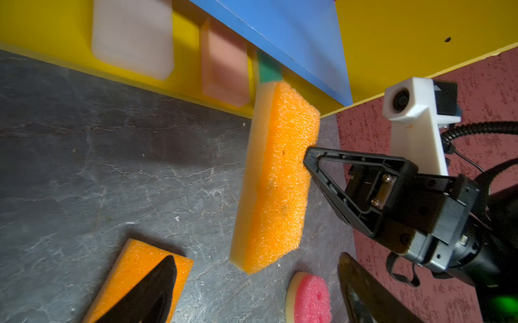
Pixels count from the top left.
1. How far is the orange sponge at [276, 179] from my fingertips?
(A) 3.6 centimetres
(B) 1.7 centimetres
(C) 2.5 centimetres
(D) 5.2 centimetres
D
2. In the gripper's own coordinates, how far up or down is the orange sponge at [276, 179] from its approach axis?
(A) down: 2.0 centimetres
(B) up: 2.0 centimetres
B
